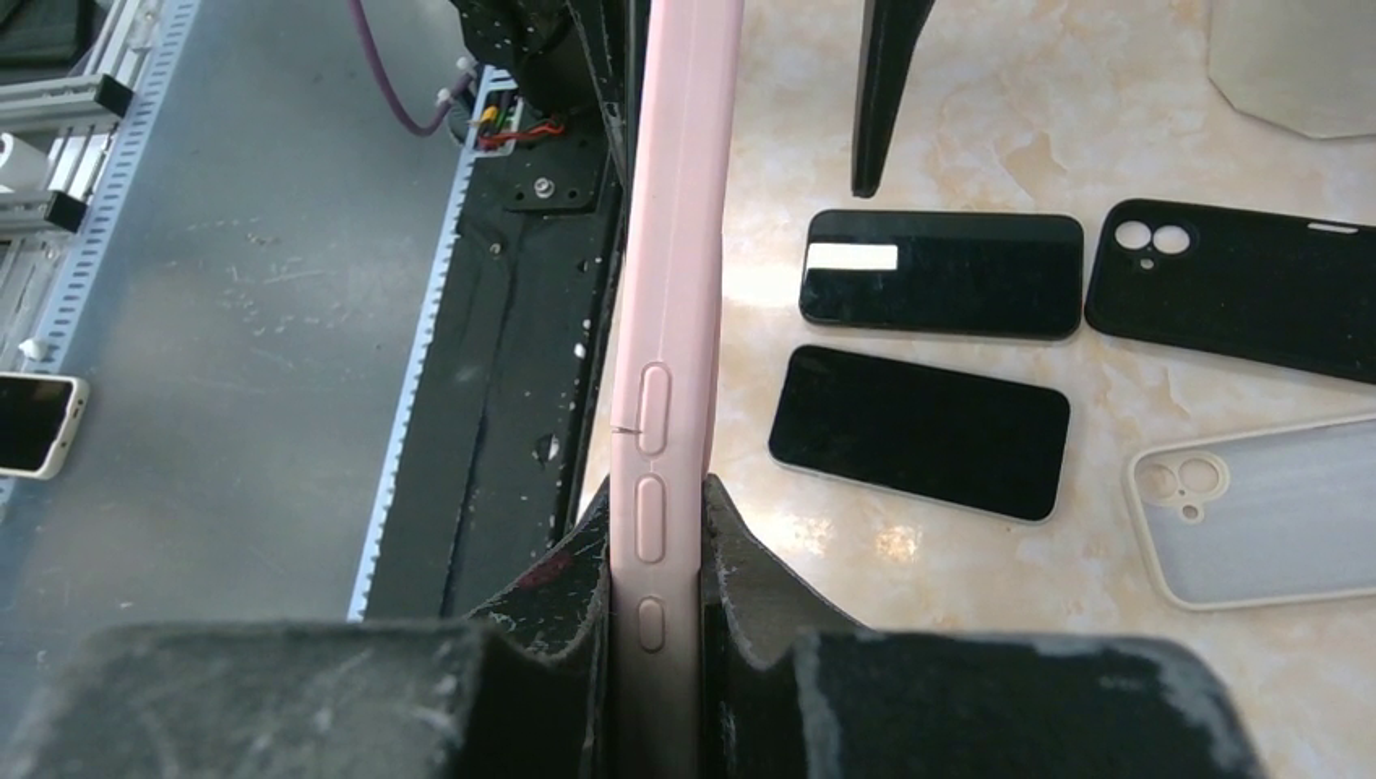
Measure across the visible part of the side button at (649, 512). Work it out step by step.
True size ≈ 1.1 cm
Edges: (649, 476), (649, 562)
Size in the image = 562 − 476 = 86 px
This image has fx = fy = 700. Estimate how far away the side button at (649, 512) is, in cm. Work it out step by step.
Distance from the camera = focal length × true size ÷ size in the image = 700 × 1.1 ÷ 86 = 9.0 cm
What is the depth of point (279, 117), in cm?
58.7
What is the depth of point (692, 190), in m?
0.089
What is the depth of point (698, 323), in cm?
9.0
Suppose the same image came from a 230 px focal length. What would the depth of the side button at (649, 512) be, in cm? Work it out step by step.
Distance from the camera = focal length × true size ÷ size in the image = 230 × 1.1 ÷ 86 = 2.9 cm
